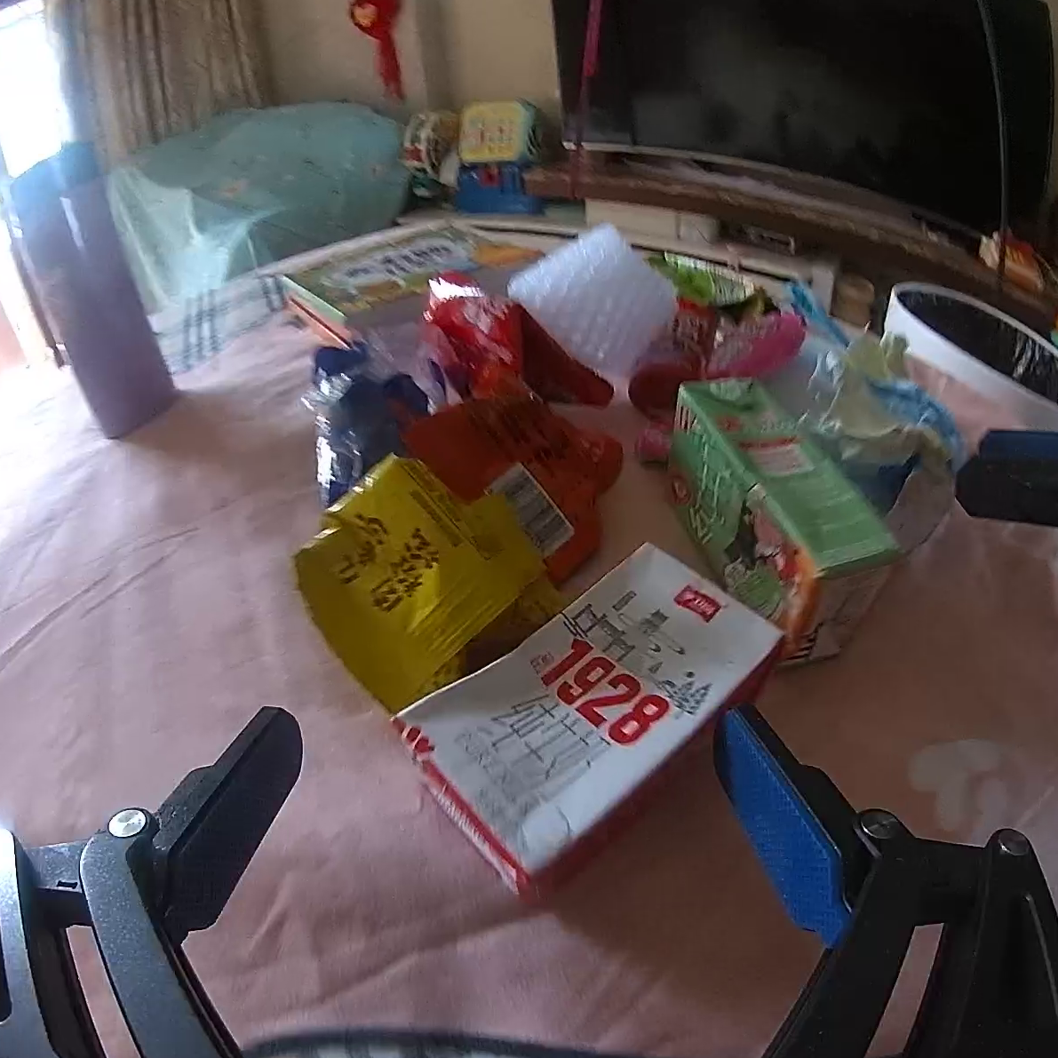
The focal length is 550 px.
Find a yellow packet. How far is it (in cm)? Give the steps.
Pixel: (414, 572)
Edge pixels: (358, 487), (468, 650)
Size in the image = √((468 − 358)² + (650 − 487)²) = 197 px
Real size ≈ 4.7 cm
Depth = focal length × real size ÷ size in the image = 550 × 4.7 ÷ 197 = 13.1 cm
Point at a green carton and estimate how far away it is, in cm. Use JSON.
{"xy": [778, 501], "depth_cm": 12.8}
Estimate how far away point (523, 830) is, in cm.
9.2
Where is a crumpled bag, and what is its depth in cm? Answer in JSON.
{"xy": [876, 403], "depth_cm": 13.8}
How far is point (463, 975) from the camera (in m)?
0.097
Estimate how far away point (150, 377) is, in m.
0.282
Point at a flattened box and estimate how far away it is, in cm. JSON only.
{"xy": [592, 714], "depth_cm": 11.1}
